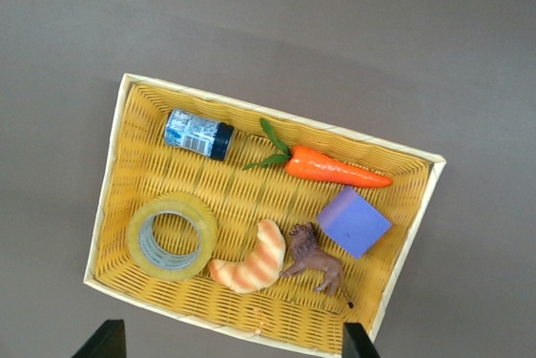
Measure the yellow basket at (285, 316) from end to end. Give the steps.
Actual size ≈ 38.0 cm
Edges: (103, 183), (402, 263)
Size in the image = sqrt((402 - 103)^2 + (263 - 183)^2) = 310 px
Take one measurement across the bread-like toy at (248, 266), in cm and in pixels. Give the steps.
Actual size ≈ 10.5 cm
Edges: (225, 285), (284, 238)
Size in the image = sqrt((284 - 225)^2 + (285 - 238)^2) = 75 px
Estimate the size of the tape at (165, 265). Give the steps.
Actual size ≈ 11.8 cm
Edges: (133, 258), (215, 217)
Size in the image = sqrt((215 - 133)^2 + (258 - 217)^2) = 92 px
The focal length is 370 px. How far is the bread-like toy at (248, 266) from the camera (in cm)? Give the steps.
Depth = focal length * actual size / size in the image = 370 * 10.5 / 75 = 51.8 cm
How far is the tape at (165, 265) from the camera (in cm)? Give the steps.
Depth = focal length * actual size / size in the image = 370 * 11.8 / 92 = 47.5 cm
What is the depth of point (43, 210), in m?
0.527
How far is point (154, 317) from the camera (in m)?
0.554
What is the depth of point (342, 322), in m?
0.522
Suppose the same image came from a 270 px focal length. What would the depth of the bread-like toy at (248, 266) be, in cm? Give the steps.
Depth = focal length * actual size / size in the image = 270 * 10.5 / 75 = 37.8 cm
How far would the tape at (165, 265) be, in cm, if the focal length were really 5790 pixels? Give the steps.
Depth = focal length * actual size / size in the image = 5790 * 11.8 / 92 = 742.6 cm
